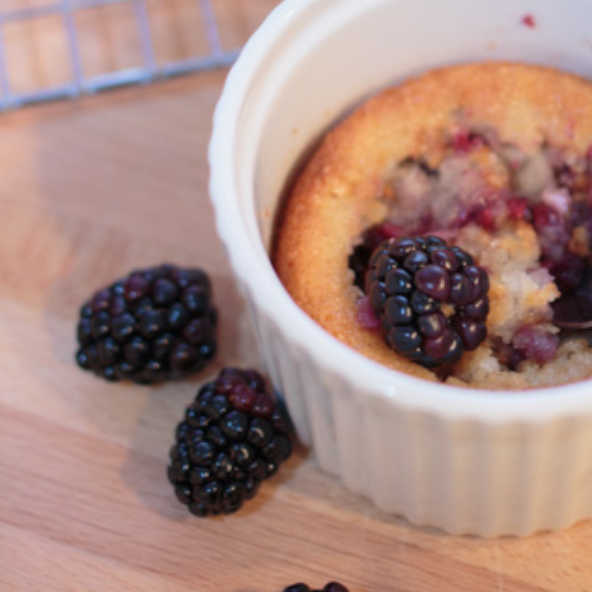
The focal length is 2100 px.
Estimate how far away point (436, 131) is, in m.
0.369
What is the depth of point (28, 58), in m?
0.414
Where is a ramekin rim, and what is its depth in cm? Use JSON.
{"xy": [465, 396], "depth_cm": 30.7}
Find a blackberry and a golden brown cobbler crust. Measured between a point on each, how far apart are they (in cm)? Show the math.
Blackberry: pixel (228, 443), depth ≈ 34.1 cm
Golden brown cobbler crust: pixel (428, 137), depth ≈ 36.9 cm
Gap in the image plane ≈ 5.8 cm
Depth gap = 36.9 − 34.1 = 2.8 cm
Distance = √(gap in the image plane² + depth gap²) = √(5.8² + 2.8²) = 6.4 cm
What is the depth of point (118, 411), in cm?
36.1
